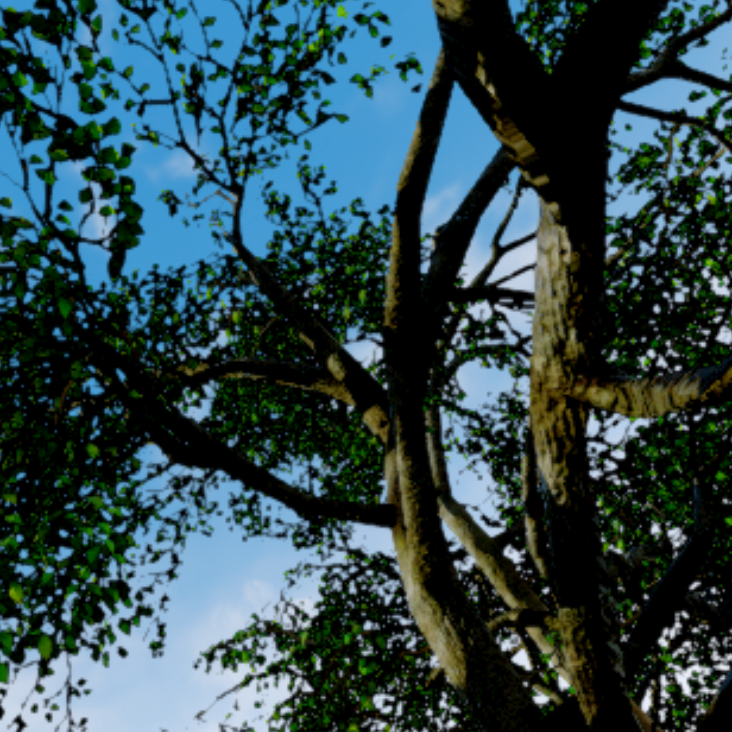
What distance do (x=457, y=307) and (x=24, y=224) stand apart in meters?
6.44

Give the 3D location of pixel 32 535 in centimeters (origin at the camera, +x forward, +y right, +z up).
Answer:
(359, -171, -87)

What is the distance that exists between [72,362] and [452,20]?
330cm

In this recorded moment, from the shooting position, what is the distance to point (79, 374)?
13.9 ft

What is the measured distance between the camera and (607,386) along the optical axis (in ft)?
6.95

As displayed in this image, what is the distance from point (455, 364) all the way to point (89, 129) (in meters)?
29.8

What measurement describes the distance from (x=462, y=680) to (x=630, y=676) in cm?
83

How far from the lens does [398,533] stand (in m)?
4.94

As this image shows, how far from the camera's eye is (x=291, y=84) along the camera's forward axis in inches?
290

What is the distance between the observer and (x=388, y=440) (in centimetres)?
557

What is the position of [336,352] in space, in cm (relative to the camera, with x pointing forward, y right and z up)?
(625, -29, 9)

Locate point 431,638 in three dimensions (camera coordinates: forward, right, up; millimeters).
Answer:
(4427, 336, -1574)

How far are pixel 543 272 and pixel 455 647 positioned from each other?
2.87 m

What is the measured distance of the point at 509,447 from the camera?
103ft

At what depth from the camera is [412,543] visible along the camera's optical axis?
4655mm

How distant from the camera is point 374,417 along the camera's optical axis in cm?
578

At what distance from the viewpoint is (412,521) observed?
15.3 ft

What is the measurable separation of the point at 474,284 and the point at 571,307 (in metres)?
28.3
